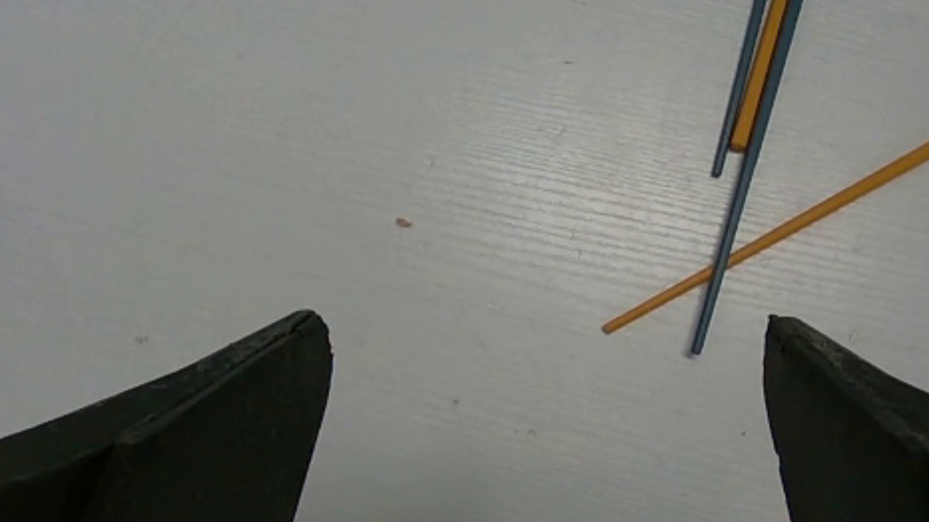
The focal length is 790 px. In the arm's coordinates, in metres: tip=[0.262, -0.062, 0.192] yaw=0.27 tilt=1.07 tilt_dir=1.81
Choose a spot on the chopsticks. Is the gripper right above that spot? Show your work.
Chopsticks: pixel (762, 58)
Where the gripper would land: (534, 362)
Error right in the picture ≈ 0.099 m
Error up in the picture ≈ 0.132 m
Picture right, in the arm's axes = (cos(yaw), sin(yaw)) = (cos(0.27), sin(0.27)) = (0.964, 0.267)
Picture up, in the arm's axes = (-sin(yaw), cos(yaw)) = (-0.267, 0.964)
Move = error right * picture right + error up * picture up = 0.099 * (0.964, 0.267) + 0.132 * (-0.267, 0.964) = (0.060, 0.154) m
Goal = tip + move = (0.262, -0.062) + (0.060, 0.154) = (0.322, 0.092) m
Distance to move = sqrt(0.060^2 + 0.154^2) = 0.165 m
Lined up (within 0.02 m)? 0.165 >= 0.02, so no
